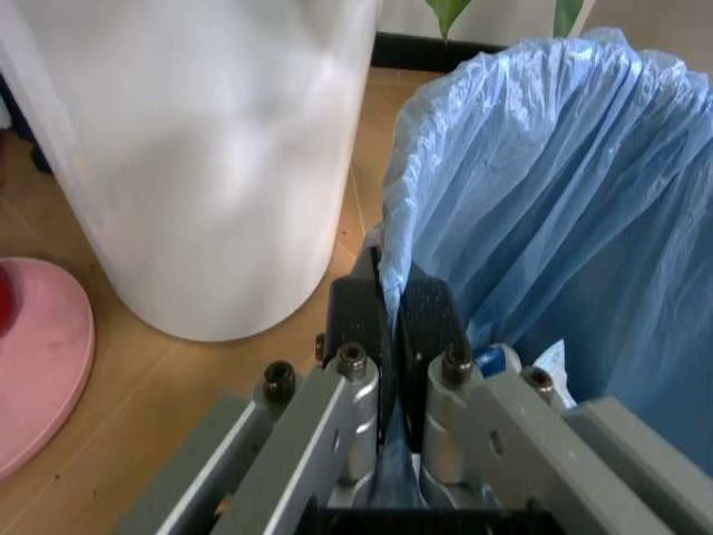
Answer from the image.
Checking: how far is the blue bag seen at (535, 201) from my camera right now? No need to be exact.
Around 197 millimeters.
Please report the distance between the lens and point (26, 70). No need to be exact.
Around 264 millimeters.
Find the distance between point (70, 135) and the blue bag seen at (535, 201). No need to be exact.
Around 347 millimeters.
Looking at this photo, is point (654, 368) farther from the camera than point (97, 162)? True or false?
False.
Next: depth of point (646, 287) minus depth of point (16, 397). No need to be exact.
Around -185 millimeters.
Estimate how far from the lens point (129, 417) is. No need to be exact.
Around 411 millimeters.
